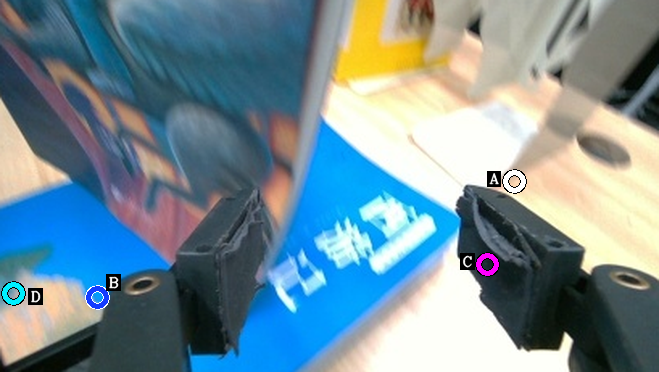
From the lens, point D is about 158 millimetres away.
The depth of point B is 161 millimetres.
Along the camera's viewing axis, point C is 83 millimetres out.
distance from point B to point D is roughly 36 millimetres
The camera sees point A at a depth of 291 millimetres.
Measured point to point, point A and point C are 240 millimetres apart.
